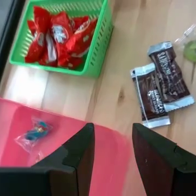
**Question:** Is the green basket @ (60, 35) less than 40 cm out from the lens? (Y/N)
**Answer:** Y

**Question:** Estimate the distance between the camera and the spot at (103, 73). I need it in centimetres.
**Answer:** 26.4 cm

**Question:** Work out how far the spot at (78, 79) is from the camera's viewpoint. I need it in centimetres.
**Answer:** 28.4 cm

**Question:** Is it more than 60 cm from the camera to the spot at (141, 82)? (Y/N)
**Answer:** N

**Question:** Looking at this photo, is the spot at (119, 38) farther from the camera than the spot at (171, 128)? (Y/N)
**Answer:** Y

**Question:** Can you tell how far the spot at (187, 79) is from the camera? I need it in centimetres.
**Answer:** 21.0 cm

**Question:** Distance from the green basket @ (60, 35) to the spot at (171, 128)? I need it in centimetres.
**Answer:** 20.0 cm

